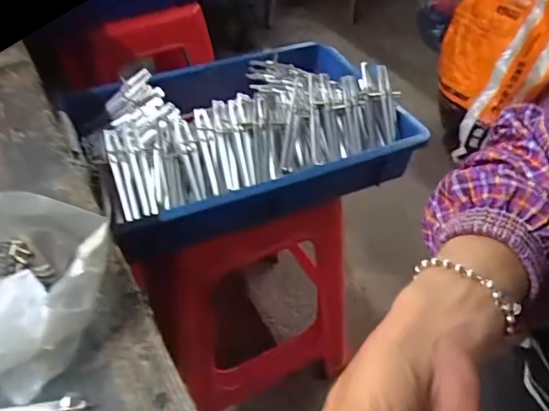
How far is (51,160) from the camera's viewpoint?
430 mm

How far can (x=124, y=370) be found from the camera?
30.0cm

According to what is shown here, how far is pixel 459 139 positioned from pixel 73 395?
1310 millimetres

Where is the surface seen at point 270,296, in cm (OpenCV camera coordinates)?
(-0.9, 19.7, 104.0)

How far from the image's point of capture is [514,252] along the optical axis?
0.949 feet

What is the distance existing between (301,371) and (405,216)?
1.435ft

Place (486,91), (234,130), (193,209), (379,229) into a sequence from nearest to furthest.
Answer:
(193,209)
(234,130)
(379,229)
(486,91)

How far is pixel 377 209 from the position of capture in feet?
3.600

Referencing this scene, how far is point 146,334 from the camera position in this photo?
0.318 m

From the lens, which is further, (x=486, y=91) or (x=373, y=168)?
(x=486, y=91)

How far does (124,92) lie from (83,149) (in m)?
0.096

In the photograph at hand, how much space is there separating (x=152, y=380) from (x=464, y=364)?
7.10 inches

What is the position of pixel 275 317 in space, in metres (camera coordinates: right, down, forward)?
(0.002, 0.238, 1.022)

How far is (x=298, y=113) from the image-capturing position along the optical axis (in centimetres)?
58.6

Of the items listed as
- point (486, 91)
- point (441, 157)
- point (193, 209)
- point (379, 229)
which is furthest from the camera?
point (441, 157)

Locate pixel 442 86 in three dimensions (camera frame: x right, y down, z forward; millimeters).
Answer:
(465, -331, 1341)

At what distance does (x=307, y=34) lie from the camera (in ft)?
6.435

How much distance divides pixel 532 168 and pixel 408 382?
0.185m

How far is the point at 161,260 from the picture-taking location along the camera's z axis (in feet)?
1.914

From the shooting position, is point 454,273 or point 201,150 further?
point 201,150

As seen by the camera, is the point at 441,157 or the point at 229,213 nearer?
the point at 229,213

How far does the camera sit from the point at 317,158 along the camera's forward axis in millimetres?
596

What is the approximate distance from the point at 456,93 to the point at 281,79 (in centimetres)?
83.4
